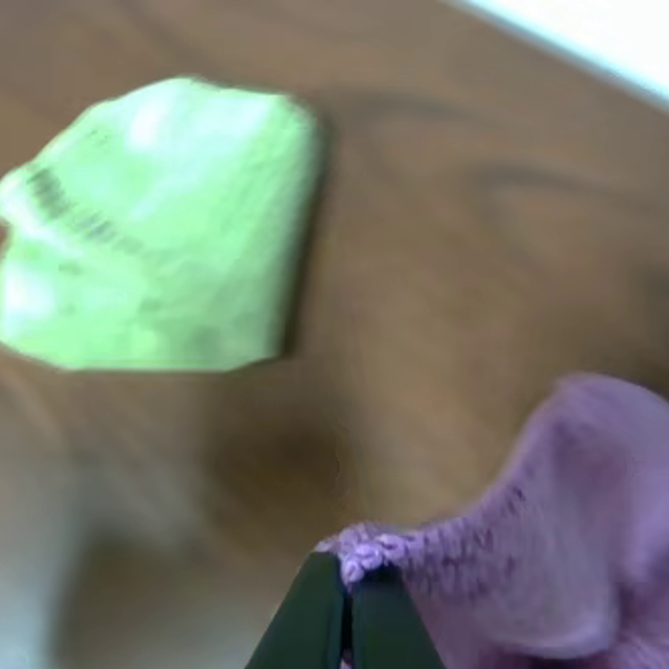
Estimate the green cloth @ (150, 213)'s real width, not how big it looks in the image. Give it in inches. It measures about 6.0 in.
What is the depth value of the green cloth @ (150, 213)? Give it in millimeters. Somewhere near 337 mm.
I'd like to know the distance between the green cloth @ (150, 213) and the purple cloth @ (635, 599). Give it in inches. roughly 11.8 in
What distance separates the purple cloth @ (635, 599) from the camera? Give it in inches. 11.6 in, roughly.
